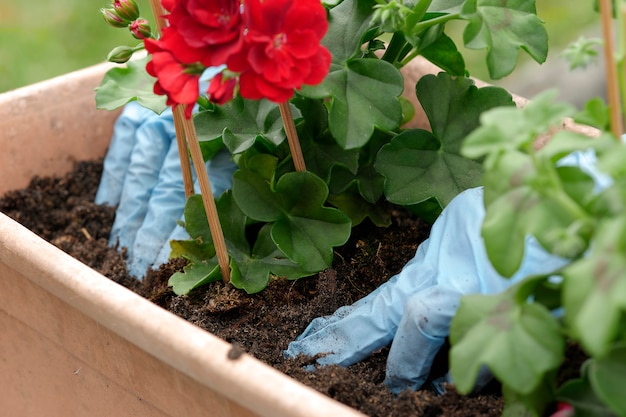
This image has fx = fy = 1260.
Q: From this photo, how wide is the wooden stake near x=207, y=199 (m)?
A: 0.005 meters
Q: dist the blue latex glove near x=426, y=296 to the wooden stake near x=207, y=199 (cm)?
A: 12.6 centimeters
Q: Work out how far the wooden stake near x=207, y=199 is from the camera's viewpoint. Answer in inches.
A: 25.5 inches
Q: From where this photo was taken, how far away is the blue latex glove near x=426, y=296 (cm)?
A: 60.5 centimeters
